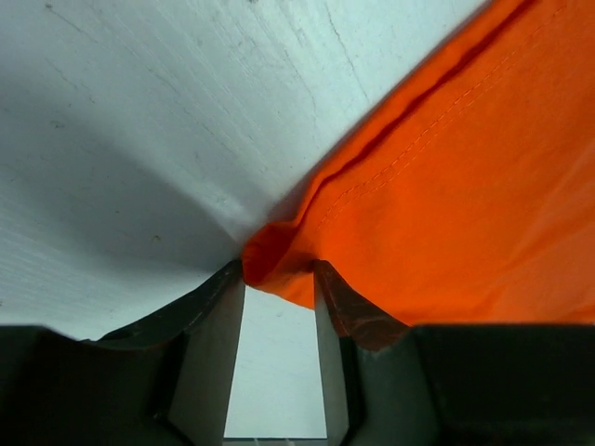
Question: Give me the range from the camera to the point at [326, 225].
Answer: Roughly 0.148 m.

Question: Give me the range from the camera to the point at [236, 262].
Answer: Roughly 0.140 m.

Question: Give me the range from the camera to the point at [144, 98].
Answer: Roughly 0.091 m.

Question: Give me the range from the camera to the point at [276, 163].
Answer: Roughly 0.120 m.

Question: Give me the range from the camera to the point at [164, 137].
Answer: Roughly 0.100 m.

